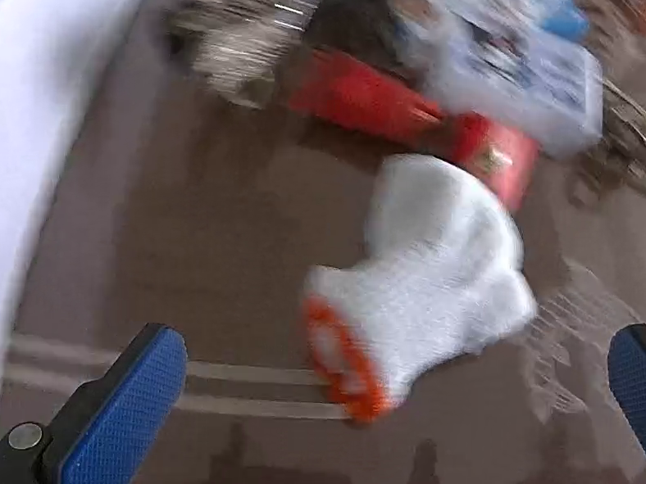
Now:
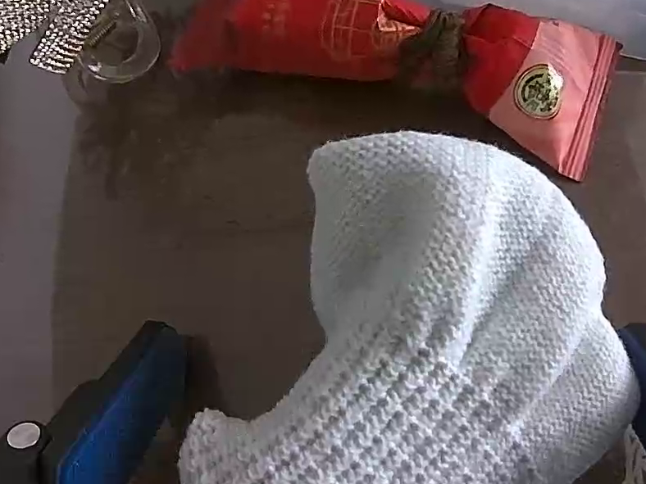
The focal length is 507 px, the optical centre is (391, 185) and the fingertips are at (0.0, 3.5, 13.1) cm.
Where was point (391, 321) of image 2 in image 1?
[427, 233]
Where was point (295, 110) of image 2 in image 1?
[349, 153]
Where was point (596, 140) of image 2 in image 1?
[524, 194]
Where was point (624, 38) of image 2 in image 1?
[545, 142]
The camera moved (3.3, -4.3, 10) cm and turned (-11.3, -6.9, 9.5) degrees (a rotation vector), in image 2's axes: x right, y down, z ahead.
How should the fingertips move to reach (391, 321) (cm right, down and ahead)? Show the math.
Same point in image 1: (427, 233)
Lens distortion: small
With the camera's turn undone = (427, 233) rotated by (11.3, 6.9, -9.5) degrees = (488, 121)
Shift in y = 121 - 321 = -200 px
Pixels from centre = 121 - 185 = -64 px
Depth = (focal length × move down - pixels from centre × move ahead) / shift = (507 × (-4.3) - (-64) × 10) / (-200) = (-2180.1 - (-640)) / (-200) = -1540.1 / (-200) = 7.7 cm
Right of the camera = (x - centre x) × depth / focal length = (391 - 391) × 7.7 / 507 = 0.0 cm
Down from the camera = (y - centre y) × depth / focal length = (321 - 185) × 7.7 / 507 = 2.1 cm
Offset = (right, down, depth) - fingertips = (0.0, 2.1, 7.7) - (0.0, 3.5, 13.1) = (0.0, -1.4, -5.4) cm
Would closing now pinch that exact spot? no
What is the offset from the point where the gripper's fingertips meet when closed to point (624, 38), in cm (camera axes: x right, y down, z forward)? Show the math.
Same point in image 1: (545, 142)
Lens distortion: too large to triangulate
Depth ≈ 13.7 cm
Right of the camera ≈ 7.0 cm
Down from the camera ≈ -4.4 cm
Offset = (right, down, depth) - fingertips = (7.0, -4.4, 13.7) - (0.0, 3.5, 13.1) = (7.0, -7.9, 0.6) cm
Would closing now pinch that exact spot? no
